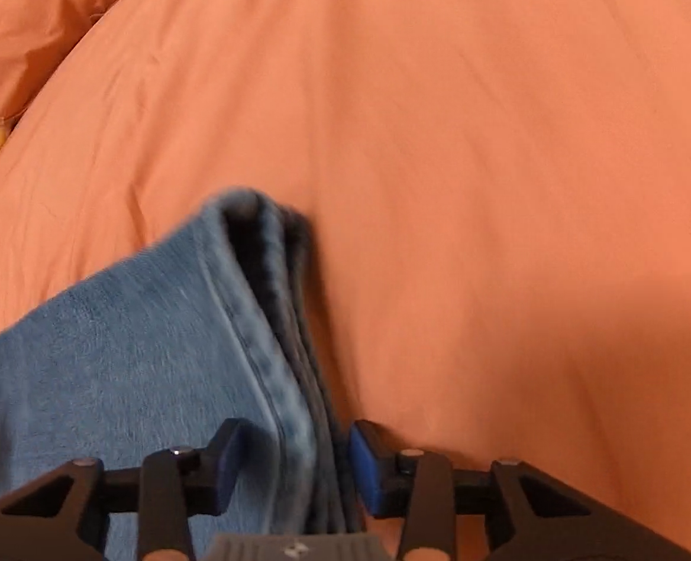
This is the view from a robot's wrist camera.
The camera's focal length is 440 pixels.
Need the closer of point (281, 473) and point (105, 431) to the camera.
Weighing point (281, 473) against point (105, 431) for camera distance, the nearer is point (281, 473).
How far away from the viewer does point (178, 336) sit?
The distance from the camera to point (178, 336) comes out to 0.155 metres.
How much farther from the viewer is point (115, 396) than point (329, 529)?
Relative to the camera, point (115, 396) is deeper than point (329, 529) by 0.056 metres.
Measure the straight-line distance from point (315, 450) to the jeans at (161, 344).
The 3D distance between point (315, 450) and the jeans at (161, 344) comes to 0.081 metres.
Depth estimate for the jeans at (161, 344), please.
From the lens, the jeans at (161, 344) are about 0.158 metres away.
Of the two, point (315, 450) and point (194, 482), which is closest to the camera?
In this photo, of point (315, 450) and point (194, 482), the one closer to the camera is point (194, 482).
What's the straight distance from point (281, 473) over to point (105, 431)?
The real-world distance between point (281, 473) and point (105, 431) is approximately 0.100 metres.
